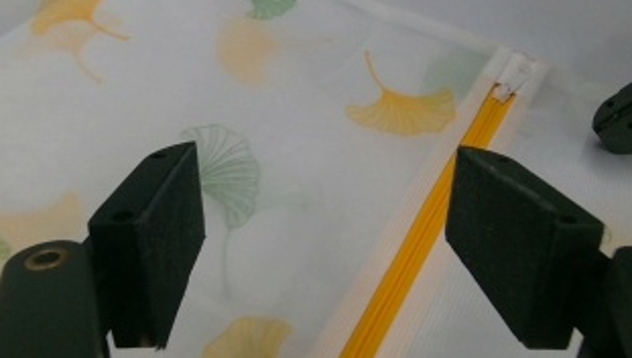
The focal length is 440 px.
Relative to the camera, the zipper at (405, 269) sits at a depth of 16.6 cm.
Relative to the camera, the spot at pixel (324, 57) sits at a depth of 23.0 cm.
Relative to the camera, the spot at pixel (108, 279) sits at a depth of 7.3 cm.
